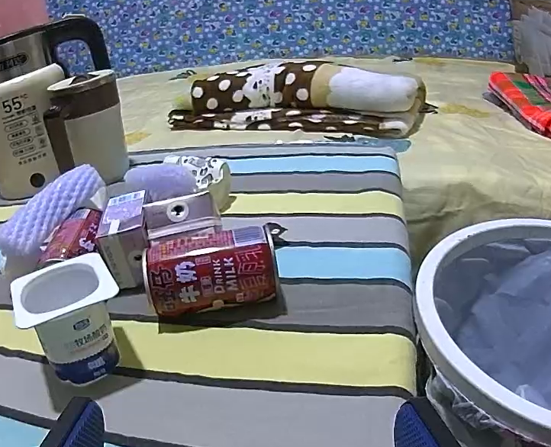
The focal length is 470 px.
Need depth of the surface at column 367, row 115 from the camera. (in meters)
0.862 m
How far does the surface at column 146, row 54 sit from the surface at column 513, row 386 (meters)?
1.563 m
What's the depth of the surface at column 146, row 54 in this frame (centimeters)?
156.7 cm
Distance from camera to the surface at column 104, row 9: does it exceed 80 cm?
yes
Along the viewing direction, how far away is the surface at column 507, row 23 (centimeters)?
137.0 cm
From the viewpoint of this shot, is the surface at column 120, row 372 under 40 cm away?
yes
